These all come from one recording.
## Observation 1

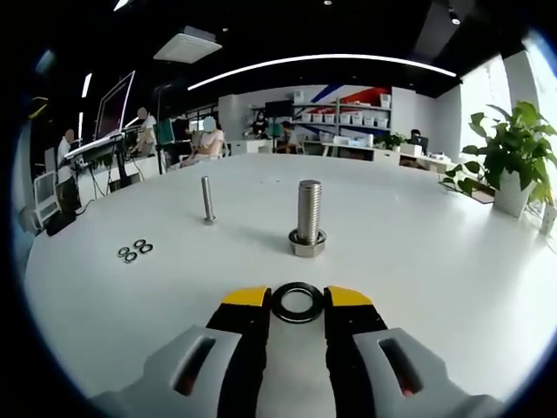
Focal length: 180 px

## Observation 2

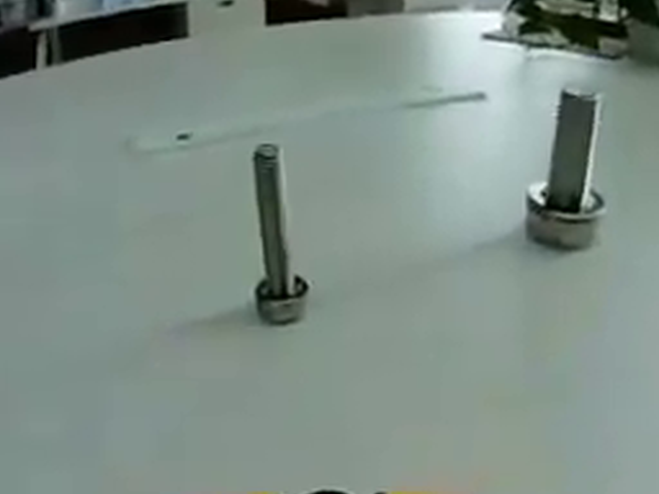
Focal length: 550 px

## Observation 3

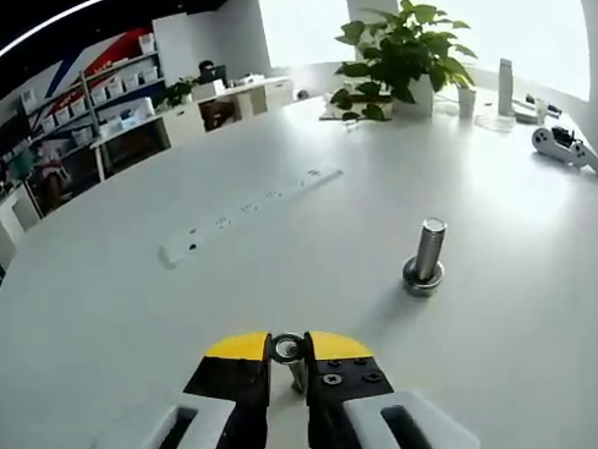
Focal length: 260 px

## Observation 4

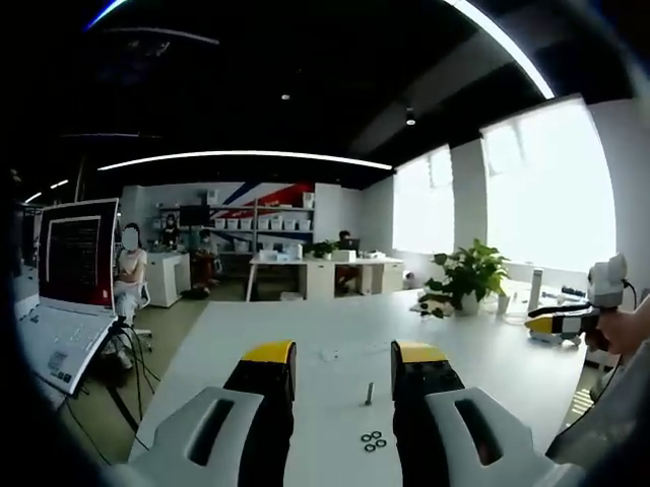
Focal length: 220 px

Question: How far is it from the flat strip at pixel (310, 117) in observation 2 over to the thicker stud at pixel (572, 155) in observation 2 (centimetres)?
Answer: about 23.2 centimetres

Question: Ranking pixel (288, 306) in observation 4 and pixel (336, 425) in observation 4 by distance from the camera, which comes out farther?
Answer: pixel (288, 306) in observation 4

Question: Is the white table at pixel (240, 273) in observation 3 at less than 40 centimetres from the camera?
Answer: yes

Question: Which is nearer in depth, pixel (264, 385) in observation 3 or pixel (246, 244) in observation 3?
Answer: pixel (264, 385) in observation 3

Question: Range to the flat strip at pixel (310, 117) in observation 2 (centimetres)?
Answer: about 39.3 centimetres

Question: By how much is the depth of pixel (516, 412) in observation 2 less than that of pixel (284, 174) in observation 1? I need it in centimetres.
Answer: 39.1 centimetres

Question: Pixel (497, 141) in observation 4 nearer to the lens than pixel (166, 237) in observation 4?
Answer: yes

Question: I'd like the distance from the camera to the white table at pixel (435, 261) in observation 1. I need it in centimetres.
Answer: about 14.5 centimetres

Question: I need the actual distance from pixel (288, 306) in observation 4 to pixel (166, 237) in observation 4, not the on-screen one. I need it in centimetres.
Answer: about 425.8 centimetres

